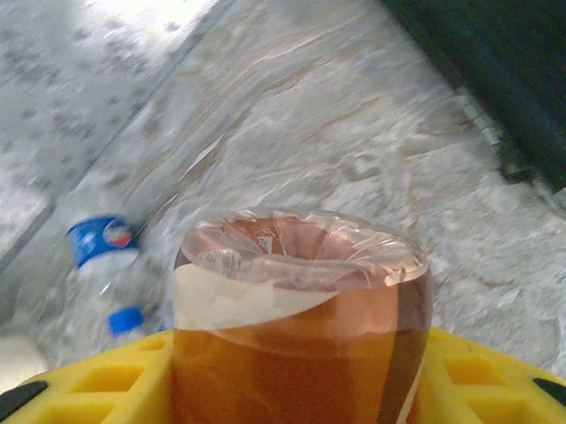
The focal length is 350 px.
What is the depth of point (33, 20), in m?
0.299
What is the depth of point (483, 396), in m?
0.058
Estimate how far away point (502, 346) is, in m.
0.188
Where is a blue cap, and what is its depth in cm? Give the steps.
Position in the image: (122, 321)
Edge pixels: (121, 309), (130, 330)
Size in pixels = sqrt((130 - 121)**2 + (330 - 309)**2) = 23 px
Actual size ~ 2.2 cm
Distance from the camera = focal length * actual size / size in pixels = 350 * 2.2 / 23 = 33.5 cm
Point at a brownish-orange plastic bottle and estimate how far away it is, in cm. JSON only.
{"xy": [303, 311], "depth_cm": 5.8}
